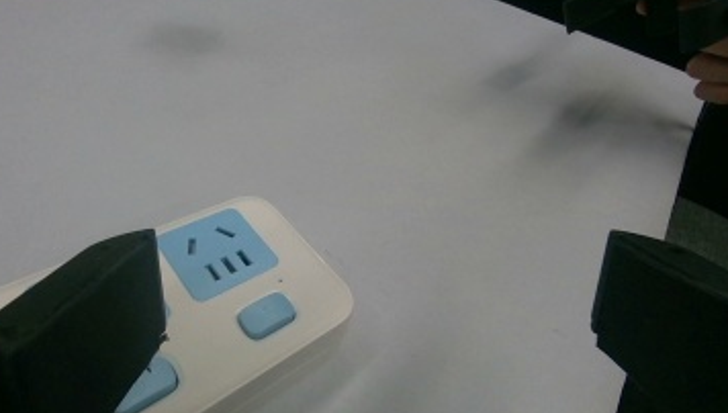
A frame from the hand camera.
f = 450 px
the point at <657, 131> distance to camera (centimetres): 37.9
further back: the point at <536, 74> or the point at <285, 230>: point at <536, 74>
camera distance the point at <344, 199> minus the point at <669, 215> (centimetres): -5.7
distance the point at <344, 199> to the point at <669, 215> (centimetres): 21.6
